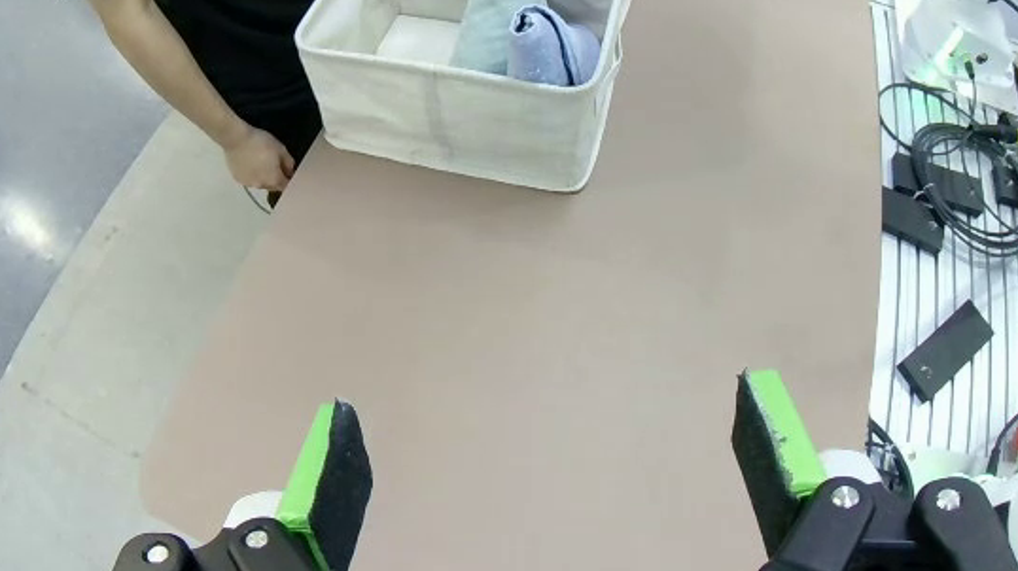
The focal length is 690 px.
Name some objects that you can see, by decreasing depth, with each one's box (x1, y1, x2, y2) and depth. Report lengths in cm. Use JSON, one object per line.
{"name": "black rectangular plate", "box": [891, 153, 984, 217], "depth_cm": 78.5}
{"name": "black rectangular plate", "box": [882, 187, 944, 255], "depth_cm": 77.3}
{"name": "black rectangular plate", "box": [897, 301, 993, 403], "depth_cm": 67.0}
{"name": "light blue folded cloth", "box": [507, 6, 602, 87], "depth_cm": 54.2}

